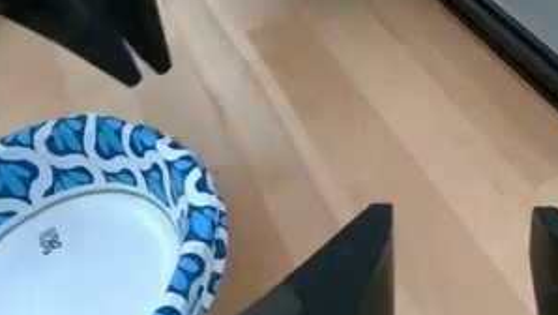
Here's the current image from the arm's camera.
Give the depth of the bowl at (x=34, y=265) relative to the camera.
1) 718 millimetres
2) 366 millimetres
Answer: 2) 366 millimetres
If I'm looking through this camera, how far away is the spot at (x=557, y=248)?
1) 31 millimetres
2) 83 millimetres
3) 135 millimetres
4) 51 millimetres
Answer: 2) 83 millimetres
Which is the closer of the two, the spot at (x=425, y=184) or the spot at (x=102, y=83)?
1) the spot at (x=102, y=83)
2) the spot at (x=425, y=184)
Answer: 2) the spot at (x=425, y=184)
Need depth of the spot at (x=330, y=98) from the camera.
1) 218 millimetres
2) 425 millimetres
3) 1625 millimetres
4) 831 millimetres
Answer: 2) 425 millimetres
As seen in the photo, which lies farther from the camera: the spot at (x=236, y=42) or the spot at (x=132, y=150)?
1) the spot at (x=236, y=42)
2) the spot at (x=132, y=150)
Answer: 1) the spot at (x=236, y=42)
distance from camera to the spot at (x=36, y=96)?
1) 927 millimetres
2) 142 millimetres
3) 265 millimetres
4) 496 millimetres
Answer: 4) 496 millimetres
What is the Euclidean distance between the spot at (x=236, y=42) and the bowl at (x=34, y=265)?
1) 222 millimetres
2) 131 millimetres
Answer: 1) 222 millimetres
